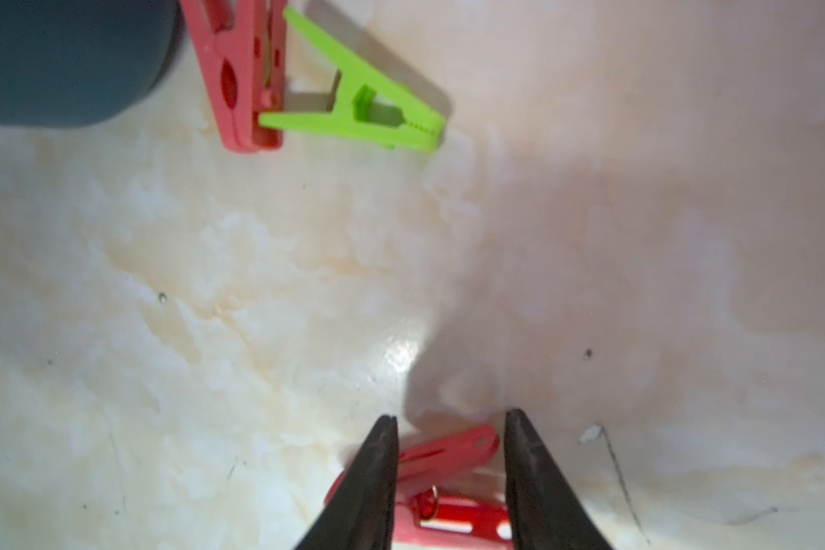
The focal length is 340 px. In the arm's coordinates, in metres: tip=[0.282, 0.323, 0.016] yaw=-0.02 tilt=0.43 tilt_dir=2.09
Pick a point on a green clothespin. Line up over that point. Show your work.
Green clothespin: pixel (356, 104)
Where the gripper would land: (459, 430)
Offset right in the image ≈ -0.027 m
Offset up in the image ≈ 0.084 m
Image right, in the arm's axes = (cos(yaw), sin(yaw)) = (cos(-0.02), sin(-0.02)) = (1.000, -0.020)
Image up, in the arm's axes = (-sin(yaw), cos(yaw)) = (0.020, 1.000)
Move = offset right × image right + offset up × image up = -0.027 × (1.000, -0.020) + 0.084 × (0.020, 1.000) = (-0.025, 0.085) m
Goal = tip + move = (0.282, 0.323) + (-0.025, 0.085) = (0.257, 0.408) m
Distance to move = √((-0.025)² + 0.085²) = 0.089 m
Lined up to begin with (within 0.02 m)? 0.089 ≥ 0.02, so no
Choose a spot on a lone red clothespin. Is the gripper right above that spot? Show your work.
Lone red clothespin: pixel (450, 453)
Where the gripper would land: (459, 430)
Offset right in the image ≈ -0.002 m
Offset up in the image ≈ -0.005 m
Image right, in the arm's axes = (cos(yaw), sin(yaw)) = (cos(-0.02), sin(-0.02)) = (1.000, -0.020)
Image up, in the arm's axes = (-sin(yaw), cos(yaw)) = (0.020, 1.000)
Move = offset right × image right + offset up × image up = -0.002 × (1.000, -0.020) + (-0.005) × (0.020, 1.000) = (-0.002, -0.005) m
Goal = tip + move = (0.282, 0.323) + (-0.002, -0.005) = (0.280, 0.318) m
Distance to move = √((-0.002)² + (-0.005)²) = 0.005 m
Lined up (within 0.02 m)? 0.005 < 0.02, so yes
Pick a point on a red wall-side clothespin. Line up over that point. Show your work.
Red wall-side clothespin: pixel (239, 63)
Where the gripper would land: (459, 430)
Offset right in the image ≈ -0.057 m
Offset up in the image ≈ 0.095 m
Image right, in the arm's axes = (cos(yaw), sin(yaw)) = (cos(-0.02), sin(-0.02)) = (1.000, -0.020)
Image up, in the arm's axes = (-sin(yaw), cos(yaw)) = (0.020, 1.000)
Move = offset right × image right + offset up × image up = -0.057 × (1.000, -0.020) + 0.095 × (0.020, 1.000) = (-0.055, 0.096) m
Goal = tip + move = (0.282, 0.323) + (-0.055, 0.096) = (0.227, 0.419) m
Distance to move = √((-0.055)² + 0.096²) = 0.111 m
Lined up to begin with (within 0.02 m)? 0.111 ≥ 0.02, so no
